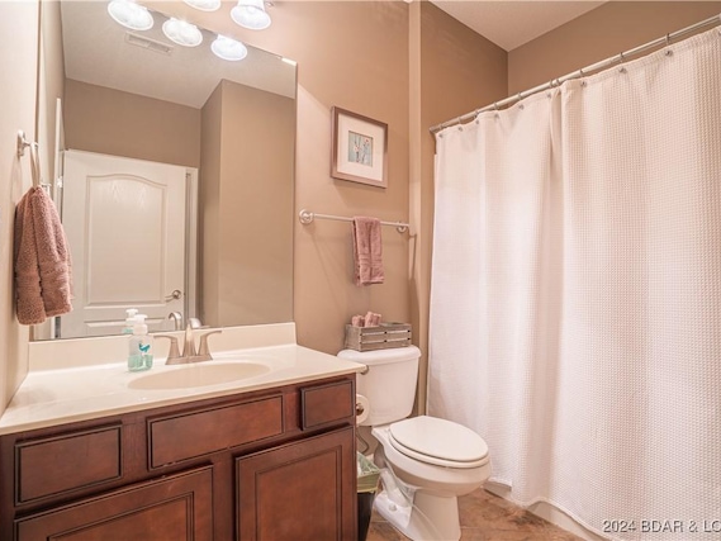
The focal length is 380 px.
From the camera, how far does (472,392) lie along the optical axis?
1.97 m

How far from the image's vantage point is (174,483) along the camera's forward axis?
97 cm

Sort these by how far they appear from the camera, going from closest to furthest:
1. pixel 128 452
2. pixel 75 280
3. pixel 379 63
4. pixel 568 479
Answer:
pixel 128 452 → pixel 75 280 → pixel 568 479 → pixel 379 63

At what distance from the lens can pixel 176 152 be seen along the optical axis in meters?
1.49

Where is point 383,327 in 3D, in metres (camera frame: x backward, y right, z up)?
(-1.87, 0.11, -0.28)

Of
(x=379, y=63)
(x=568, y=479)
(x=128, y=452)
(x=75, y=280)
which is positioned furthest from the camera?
(x=379, y=63)

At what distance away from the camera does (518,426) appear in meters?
1.69

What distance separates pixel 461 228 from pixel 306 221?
828 millimetres

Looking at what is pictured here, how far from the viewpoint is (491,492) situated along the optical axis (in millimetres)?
1906

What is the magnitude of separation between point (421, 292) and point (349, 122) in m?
0.98

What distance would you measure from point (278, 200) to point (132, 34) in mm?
772

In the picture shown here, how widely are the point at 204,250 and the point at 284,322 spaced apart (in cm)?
45

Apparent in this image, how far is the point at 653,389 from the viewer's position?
1.36 meters

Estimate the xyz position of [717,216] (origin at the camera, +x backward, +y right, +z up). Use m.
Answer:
(-1.22, 1.18, 0.18)

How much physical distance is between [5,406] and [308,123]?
1470mm

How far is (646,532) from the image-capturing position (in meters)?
1.37

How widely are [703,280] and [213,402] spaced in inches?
62.1

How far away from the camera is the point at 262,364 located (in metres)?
1.38

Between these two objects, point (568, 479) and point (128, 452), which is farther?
point (568, 479)

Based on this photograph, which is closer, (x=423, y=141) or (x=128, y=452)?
(x=128, y=452)

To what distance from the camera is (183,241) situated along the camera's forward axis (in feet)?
4.95

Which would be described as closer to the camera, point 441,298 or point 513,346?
point 513,346

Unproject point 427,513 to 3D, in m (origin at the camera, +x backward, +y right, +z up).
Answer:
(-1.52, 0.27, -0.97)
